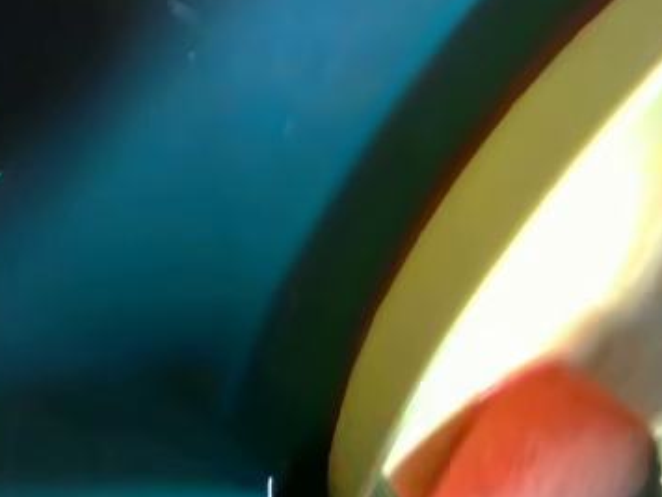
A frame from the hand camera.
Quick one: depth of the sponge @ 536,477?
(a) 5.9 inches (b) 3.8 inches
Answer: (b)
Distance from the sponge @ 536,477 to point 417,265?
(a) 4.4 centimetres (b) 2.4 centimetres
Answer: (a)
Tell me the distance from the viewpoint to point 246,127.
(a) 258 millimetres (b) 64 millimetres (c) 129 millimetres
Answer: (b)
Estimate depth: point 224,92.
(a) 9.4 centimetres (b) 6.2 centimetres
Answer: (b)
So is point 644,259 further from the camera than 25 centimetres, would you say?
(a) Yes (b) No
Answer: (b)
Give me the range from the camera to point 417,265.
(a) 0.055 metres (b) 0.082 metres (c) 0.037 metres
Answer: (b)
